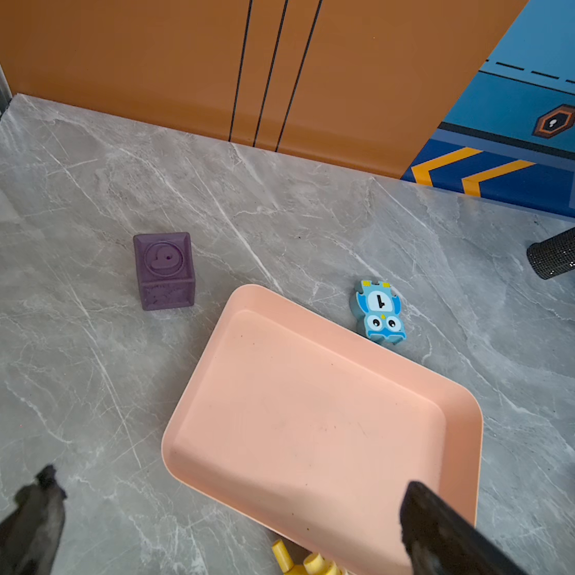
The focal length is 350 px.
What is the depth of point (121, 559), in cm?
27.7
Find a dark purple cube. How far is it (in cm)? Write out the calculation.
Pixel: (165, 272)
Opposite edges: (137, 273), (193, 267)
Size in the image = √((193 - 137)² + (273 - 267)²) = 56 px
Actual size ≈ 5.3 cm
Depth = focal length × actual size / size in the image = 350 × 5.3 / 56 = 33.1 cm
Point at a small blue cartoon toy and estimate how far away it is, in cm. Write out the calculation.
Pixel: (375, 302)
Opposite edges: (354, 316), (400, 308)
Size in the image = √((400 - 354)² + (316 - 308)²) = 47 px
Actual size ≈ 5.3 cm
Depth = focal length × actual size / size in the image = 350 × 5.3 / 47 = 39.5 cm
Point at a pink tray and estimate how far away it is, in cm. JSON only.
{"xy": [310, 420], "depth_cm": 34.6}
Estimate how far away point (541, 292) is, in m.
0.46
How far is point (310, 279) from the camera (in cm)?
41.6
